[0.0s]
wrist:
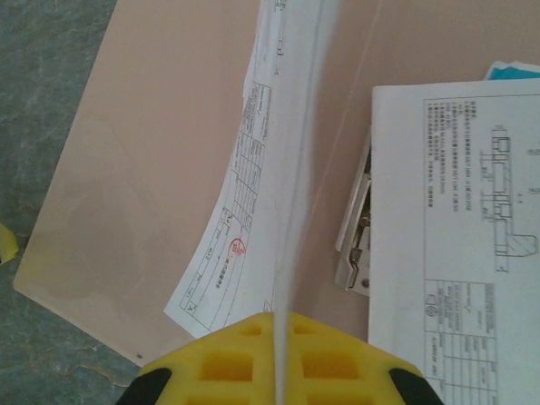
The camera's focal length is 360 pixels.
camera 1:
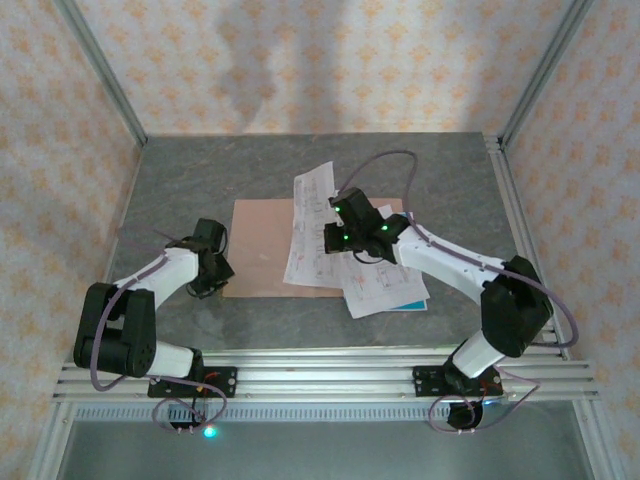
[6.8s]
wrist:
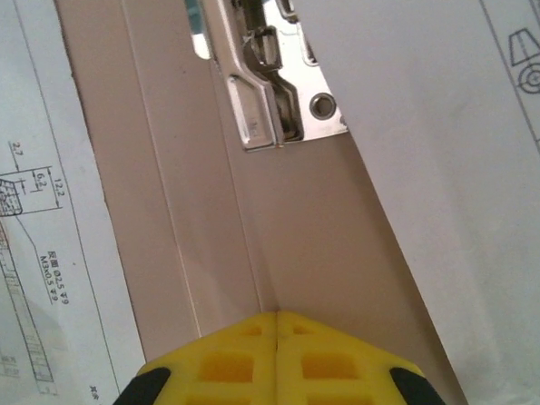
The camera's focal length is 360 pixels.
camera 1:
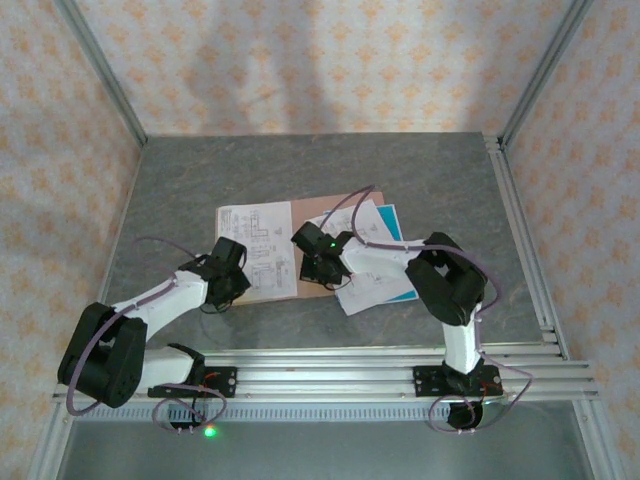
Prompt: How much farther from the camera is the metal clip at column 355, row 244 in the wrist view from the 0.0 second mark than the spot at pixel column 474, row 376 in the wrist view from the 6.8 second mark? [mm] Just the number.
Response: 133

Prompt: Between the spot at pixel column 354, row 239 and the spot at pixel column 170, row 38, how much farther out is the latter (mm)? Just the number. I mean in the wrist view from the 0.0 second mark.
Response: 75

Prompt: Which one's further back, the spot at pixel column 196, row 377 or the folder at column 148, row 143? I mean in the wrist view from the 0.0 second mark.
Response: folder at column 148, row 143

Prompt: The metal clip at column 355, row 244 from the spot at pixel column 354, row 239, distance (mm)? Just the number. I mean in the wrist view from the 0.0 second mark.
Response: 3

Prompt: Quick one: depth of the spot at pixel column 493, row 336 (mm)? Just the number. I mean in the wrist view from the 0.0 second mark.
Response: 183

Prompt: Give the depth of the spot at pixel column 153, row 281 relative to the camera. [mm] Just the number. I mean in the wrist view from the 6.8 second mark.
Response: 104

